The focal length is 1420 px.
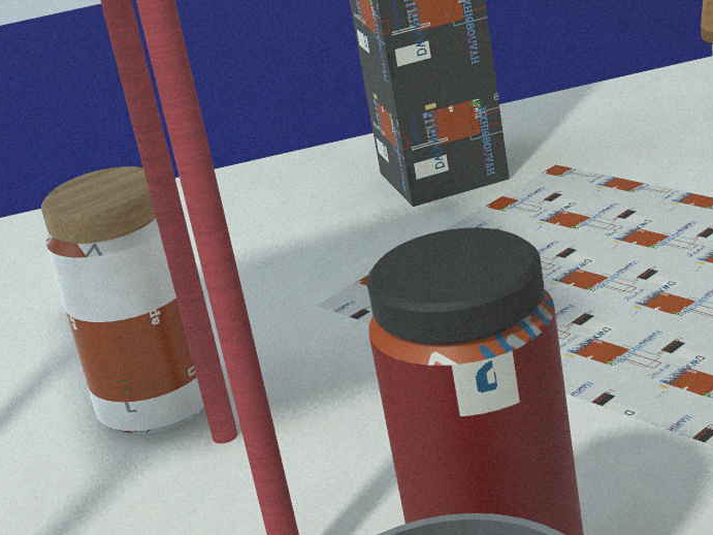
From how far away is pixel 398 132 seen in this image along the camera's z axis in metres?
0.874

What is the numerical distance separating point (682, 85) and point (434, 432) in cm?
60.1

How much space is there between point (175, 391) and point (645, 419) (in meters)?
0.223

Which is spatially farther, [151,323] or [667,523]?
[151,323]

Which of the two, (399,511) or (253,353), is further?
(399,511)

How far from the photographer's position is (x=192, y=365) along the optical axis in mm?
695

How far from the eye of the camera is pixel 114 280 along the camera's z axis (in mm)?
659

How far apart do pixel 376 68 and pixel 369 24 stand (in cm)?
3.0

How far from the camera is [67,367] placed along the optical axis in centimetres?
78.1

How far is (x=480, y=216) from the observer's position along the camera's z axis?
2.834ft

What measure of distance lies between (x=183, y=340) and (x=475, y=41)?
0.291 metres

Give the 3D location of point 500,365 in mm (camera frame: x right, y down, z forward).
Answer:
(46, 31, 454)

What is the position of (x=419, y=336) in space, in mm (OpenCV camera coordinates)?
(20, 22, 454)

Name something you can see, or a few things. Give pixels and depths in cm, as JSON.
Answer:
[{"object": "jar", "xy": [473, 379], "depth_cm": 45.4}]

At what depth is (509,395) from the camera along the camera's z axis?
0.459 meters

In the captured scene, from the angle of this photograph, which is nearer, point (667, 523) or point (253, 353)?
point (253, 353)

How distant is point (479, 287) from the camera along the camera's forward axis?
0.453 meters

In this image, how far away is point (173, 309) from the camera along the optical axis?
67.9 centimetres
